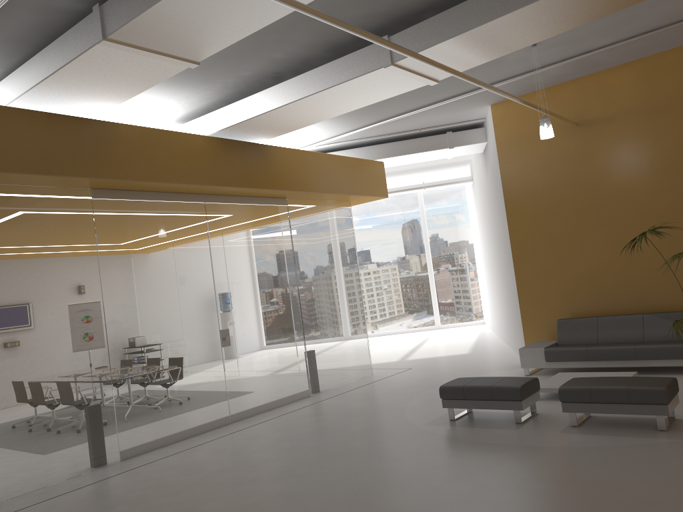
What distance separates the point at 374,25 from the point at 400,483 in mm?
4688

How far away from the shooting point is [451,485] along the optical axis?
4815mm

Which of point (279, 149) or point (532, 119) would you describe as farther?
point (532, 119)

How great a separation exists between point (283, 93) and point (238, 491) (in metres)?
4.61

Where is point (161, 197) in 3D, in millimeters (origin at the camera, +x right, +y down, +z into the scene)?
(-2413, -783, 7941)

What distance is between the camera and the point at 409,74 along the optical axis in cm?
667

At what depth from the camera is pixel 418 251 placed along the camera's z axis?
18.4 m

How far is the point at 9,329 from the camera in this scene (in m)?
6.24

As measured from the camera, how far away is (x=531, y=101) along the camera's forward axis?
32.2ft

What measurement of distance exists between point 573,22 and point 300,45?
9.55 feet

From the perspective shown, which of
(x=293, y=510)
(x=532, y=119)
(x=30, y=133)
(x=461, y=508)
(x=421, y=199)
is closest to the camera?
(x=461, y=508)

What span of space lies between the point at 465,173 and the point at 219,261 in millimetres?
10435

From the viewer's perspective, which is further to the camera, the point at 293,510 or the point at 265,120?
the point at 265,120

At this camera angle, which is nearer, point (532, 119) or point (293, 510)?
point (293, 510)

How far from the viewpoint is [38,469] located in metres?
6.29

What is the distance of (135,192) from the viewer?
7.64m

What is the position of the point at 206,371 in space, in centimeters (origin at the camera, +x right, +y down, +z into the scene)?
(-186, 159, 815)

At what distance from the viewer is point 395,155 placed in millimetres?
11661

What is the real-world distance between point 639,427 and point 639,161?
15.3ft

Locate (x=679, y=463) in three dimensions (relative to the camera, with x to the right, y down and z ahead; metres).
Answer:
(2.66, 1.63, 4.66)

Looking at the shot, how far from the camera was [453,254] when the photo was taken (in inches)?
718

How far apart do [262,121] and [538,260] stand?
16.8 feet

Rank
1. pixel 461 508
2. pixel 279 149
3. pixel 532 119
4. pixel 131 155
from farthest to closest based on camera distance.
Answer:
pixel 532 119 → pixel 279 149 → pixel 131 155 → pixel 461 508
